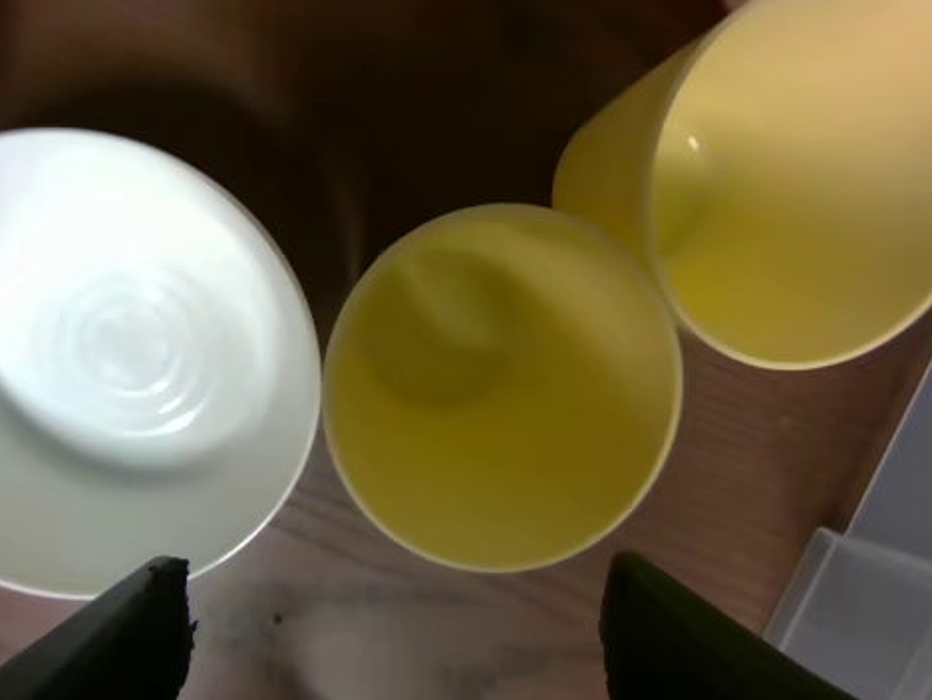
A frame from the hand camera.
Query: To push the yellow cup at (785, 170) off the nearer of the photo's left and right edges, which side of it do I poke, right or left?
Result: left
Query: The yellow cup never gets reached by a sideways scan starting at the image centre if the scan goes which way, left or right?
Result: left
